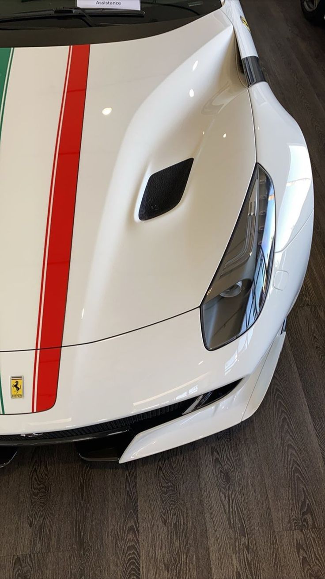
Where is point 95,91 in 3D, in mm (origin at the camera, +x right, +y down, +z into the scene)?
(-185, -544, 1404)

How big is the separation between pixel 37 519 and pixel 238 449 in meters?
0.57

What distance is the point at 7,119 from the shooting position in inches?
53.9

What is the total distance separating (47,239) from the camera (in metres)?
1.20

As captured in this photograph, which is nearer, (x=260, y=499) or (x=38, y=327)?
(x=38, y=327)

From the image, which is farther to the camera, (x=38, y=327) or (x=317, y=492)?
(x=317, y=492)

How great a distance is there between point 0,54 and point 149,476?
1.26m

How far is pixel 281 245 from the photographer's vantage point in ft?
3.94

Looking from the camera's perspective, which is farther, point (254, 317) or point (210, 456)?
point (210, 456)

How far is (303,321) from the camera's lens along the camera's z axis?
1746mm

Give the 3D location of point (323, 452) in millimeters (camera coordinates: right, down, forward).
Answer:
(449, 456, 1428)

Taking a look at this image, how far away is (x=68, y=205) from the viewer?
124 cm

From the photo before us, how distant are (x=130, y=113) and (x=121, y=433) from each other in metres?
0.83

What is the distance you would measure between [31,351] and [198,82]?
3.00ft

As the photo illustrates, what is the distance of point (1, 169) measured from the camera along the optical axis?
1308 millimetres

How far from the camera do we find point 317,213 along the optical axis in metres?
2.13

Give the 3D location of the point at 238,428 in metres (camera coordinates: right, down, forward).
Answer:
(0.22, 0.40, 1.47)

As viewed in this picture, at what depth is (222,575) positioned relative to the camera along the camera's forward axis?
4.03 feet

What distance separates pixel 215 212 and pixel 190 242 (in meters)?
0.09

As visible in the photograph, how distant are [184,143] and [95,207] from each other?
326 mm

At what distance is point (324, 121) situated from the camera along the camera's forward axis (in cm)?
261
